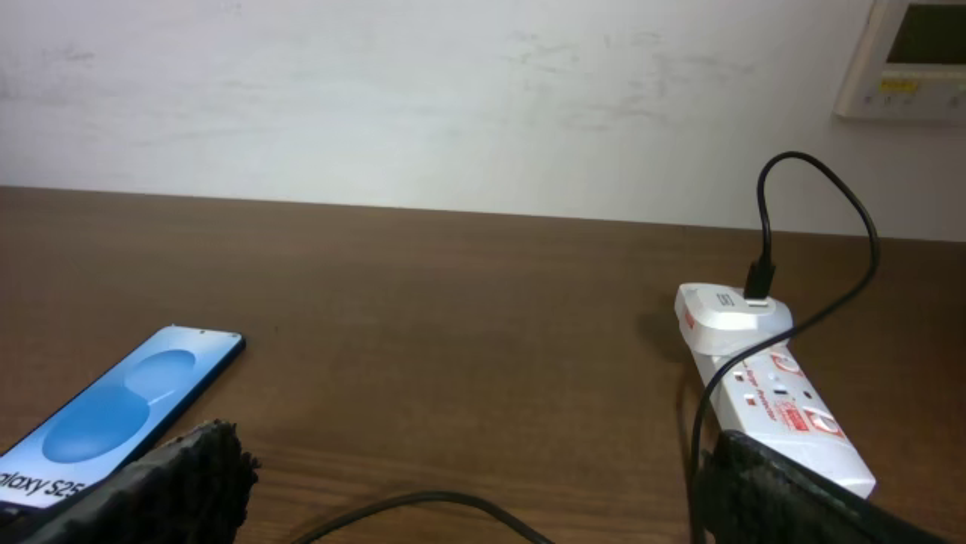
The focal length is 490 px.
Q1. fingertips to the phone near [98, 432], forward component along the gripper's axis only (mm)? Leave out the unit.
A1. 157

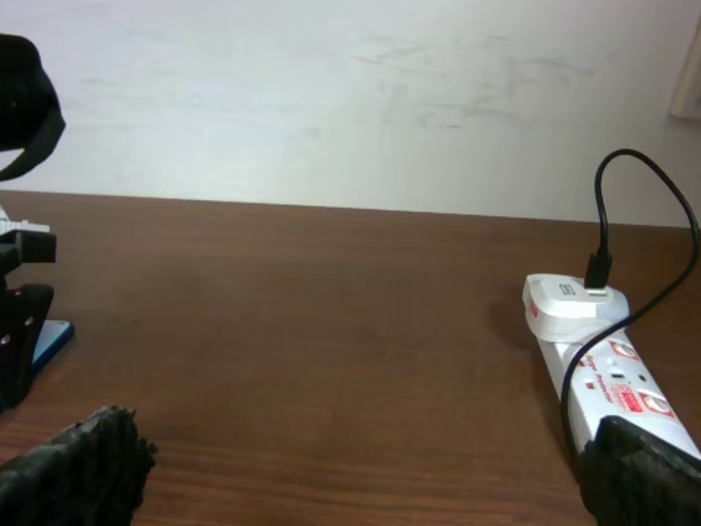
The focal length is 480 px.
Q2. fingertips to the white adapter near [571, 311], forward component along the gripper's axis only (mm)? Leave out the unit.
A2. 227

